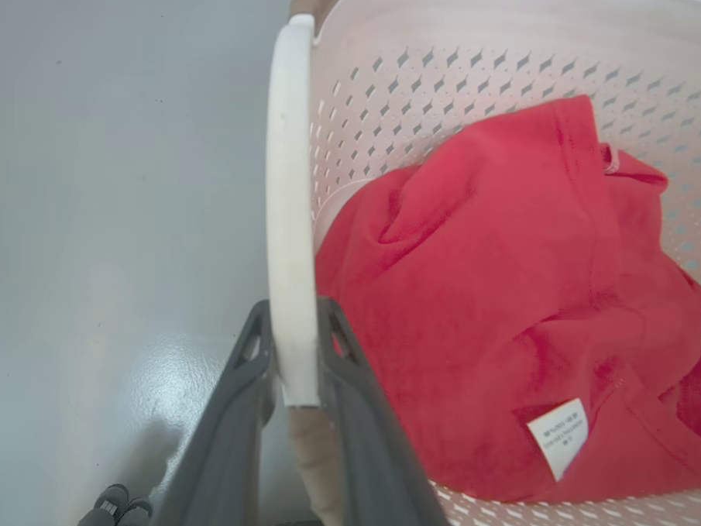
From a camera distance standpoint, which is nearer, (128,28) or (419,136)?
(419,136)

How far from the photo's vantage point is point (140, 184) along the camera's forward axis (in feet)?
1.11

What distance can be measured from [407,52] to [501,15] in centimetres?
4.4

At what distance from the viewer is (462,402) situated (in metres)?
0.17

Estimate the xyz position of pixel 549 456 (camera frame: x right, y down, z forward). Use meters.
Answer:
(0.084, 0.083, 0.172)

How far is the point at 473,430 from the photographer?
170 mm

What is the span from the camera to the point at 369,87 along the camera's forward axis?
0.18 metres

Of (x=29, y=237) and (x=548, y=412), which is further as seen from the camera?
(x=29, y=237)

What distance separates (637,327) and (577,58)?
137mm

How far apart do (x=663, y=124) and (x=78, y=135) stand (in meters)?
0.43

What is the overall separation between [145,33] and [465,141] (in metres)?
0.33

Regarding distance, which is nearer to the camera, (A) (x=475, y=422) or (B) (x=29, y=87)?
(A) (x=475, y=422)

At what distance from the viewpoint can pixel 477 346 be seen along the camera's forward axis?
0.17 metres

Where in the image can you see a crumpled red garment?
[504, 296]

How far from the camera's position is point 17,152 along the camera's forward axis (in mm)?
299

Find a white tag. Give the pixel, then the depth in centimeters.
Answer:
[557, 438], 17.3 centimeters

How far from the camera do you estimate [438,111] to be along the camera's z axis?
0.21 meters

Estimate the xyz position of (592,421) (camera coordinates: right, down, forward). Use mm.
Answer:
(109, 71, 183)

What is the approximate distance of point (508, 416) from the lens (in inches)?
6.73
